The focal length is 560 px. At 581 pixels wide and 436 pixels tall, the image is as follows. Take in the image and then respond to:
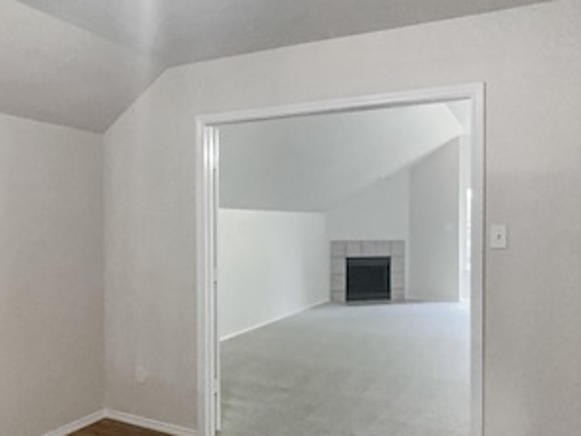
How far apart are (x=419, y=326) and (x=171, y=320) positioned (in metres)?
4.91

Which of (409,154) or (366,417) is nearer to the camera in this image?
(366,417)

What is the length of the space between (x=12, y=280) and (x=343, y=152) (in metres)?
5.08

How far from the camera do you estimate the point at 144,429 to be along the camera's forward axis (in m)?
3.56

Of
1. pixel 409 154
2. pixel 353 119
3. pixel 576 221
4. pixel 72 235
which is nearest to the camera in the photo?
pixel 576 221

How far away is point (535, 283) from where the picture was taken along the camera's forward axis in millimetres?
2701

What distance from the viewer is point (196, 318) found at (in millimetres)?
3474

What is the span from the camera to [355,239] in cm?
1045

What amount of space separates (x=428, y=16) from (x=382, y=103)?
42 cm

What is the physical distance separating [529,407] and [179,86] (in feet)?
8.63

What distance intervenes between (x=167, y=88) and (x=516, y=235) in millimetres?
2193

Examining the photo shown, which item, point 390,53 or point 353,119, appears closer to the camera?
point 390,53

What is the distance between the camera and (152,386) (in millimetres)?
3610

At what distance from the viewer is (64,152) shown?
3.54 m

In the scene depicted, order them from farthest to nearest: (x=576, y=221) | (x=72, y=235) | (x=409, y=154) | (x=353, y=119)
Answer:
(x=409, y=154), (x=353, y=119), (x=72, y=235), (x=576, y=221)

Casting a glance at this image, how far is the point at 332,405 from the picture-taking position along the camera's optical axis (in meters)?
4.19

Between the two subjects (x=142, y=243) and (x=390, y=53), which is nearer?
(x=390, y=53)

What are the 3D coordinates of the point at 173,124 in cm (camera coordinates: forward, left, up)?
(362, 76, 57)

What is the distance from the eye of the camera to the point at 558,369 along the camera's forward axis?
8.64ft

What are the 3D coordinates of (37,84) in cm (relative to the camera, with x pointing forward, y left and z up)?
(303, 138, 72)

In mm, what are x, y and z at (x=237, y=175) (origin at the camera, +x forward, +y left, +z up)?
(6285, 617, 437)

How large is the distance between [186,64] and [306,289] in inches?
244

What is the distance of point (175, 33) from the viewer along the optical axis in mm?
3046
